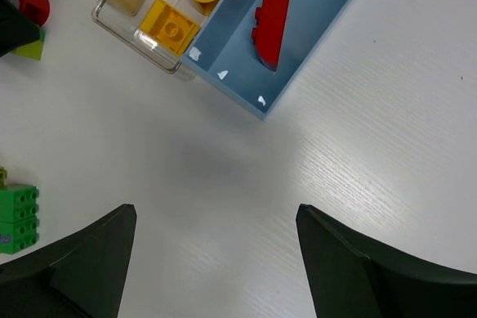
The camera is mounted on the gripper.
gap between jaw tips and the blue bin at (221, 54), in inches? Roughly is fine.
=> 7
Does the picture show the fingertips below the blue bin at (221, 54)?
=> yes
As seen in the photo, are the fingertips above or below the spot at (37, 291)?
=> above
